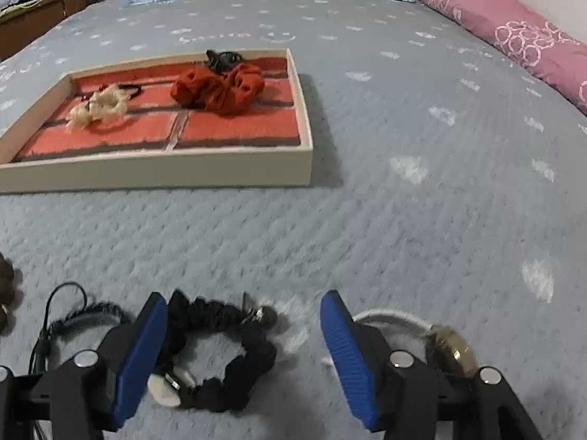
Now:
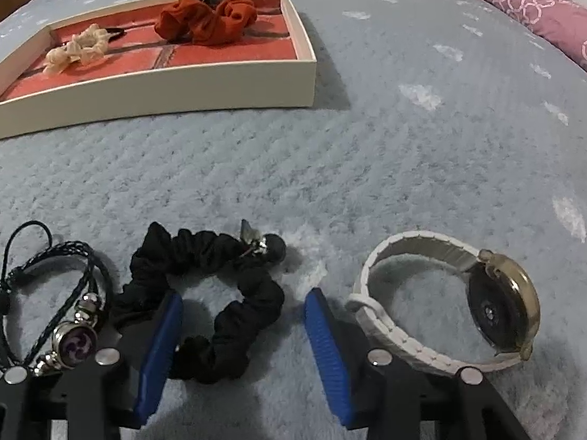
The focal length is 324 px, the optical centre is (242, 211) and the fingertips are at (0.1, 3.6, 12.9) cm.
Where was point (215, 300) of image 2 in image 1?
[221, 354]
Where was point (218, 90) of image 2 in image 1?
[227, 171]
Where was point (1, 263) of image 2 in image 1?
[42, 314]
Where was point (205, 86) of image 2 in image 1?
[216, 168]
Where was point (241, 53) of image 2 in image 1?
[250, 124]
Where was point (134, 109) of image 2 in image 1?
[153, 183]
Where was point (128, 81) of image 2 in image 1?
[148, 161]
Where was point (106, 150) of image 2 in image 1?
[129, 219]
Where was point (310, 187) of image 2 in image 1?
[301, 263]
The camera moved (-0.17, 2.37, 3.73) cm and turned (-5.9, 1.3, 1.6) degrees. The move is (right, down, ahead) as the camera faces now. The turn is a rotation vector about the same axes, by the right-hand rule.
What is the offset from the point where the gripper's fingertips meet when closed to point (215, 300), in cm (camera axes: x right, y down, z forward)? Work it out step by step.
Same point in image 1: (221, 354)
Lens distortion: too large to triangulate
Depth by eye ≈ 12.7 cm
Right of the camera = (x - centre x) · depth / focal length = (215 - 242) · 12.7 / 324 = -1.1 cm
Down from the camera = (y - centre y) · depth / focal length = (300 - 211) · 12.7 / 324 = 3.5 cm
From the fingertips = (right, down, depth) - fingertips = (-1.1, 3.5, 12.7) - (0.1, 3.6, 12.9) = (-1.2, -0.1, -0.2) cm
Between the fingers? yes
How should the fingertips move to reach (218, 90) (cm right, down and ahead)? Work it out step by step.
Same point in image 1: (227, 171)
Lens distortion: too large to triangulate
Depth by eye ≈ 19.5 cm
Right of the camera ≈ -1.5 cm
Down from the camera ≈ -7.6 cm
From the fingertips = (right, down, depth) - fingertips = (-1.5, -7.6, 19.5) - (0.1, 3.6, 12.9) = (-1.6, -11.2, 6.6) cm
Between the fingers? no
